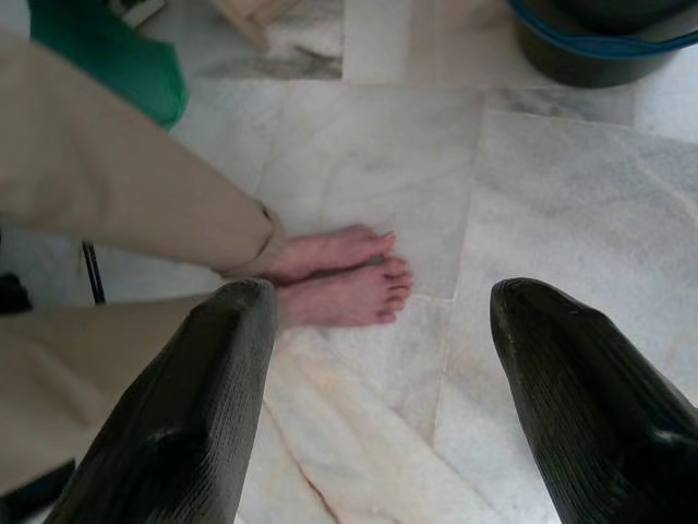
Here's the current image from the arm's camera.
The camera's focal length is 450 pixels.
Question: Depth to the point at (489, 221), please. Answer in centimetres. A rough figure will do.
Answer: I'd estimate 65 cm.

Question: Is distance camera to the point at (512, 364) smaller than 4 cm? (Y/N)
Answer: N.

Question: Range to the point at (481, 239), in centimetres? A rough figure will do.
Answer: It's 65 cm away.

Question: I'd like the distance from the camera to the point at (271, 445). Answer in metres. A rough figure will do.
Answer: It's about 0.73 m away.

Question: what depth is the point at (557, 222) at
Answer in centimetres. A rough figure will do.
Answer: Maybe 63 cm.

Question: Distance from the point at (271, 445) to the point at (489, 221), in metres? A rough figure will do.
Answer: I get 0.50 m.

